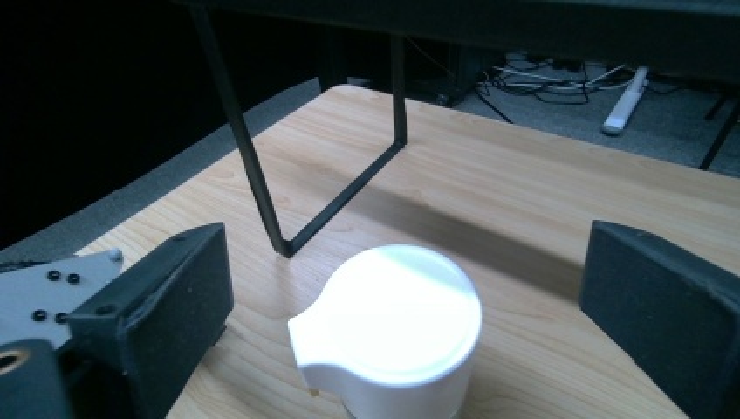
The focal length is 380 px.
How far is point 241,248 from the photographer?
1.094ft

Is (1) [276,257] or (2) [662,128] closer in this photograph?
(1) [276,257]

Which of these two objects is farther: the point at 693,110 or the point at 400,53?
the point at 693,110

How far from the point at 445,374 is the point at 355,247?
21.2 centimetres

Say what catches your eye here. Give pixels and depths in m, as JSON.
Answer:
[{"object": "white cylindrical lidded container", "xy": [390, 329], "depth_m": 0.127}]

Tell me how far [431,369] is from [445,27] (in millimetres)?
111

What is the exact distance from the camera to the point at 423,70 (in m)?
1.598

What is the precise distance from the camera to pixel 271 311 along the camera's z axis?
28.4 cm

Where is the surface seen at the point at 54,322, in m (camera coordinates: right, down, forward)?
(-0.123, 0.044, 0.147)

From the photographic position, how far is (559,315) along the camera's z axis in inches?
10.46

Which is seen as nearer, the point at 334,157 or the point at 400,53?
the point at 400,53

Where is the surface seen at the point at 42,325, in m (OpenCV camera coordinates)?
(-0.125, 0.045, 0.145)

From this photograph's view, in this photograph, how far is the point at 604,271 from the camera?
8.2 cm

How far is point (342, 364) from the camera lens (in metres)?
0.120

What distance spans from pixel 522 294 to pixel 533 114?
151.6cm

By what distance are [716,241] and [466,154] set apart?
22.2 cm

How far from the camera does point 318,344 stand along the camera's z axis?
125 millimetres

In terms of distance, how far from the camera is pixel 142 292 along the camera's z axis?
0.201 feet
